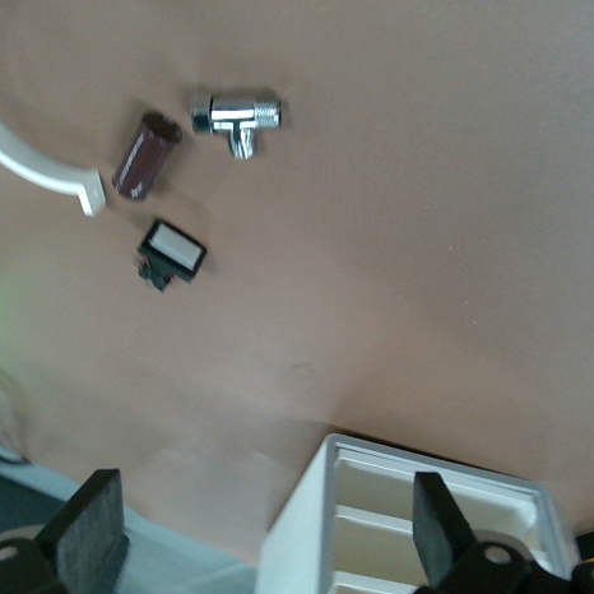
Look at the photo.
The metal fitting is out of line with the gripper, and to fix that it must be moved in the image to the right.
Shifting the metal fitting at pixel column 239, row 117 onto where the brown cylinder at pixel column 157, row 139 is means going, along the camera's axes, 6 centimetres left, 1 centimetre down and 1 centimetre forward.
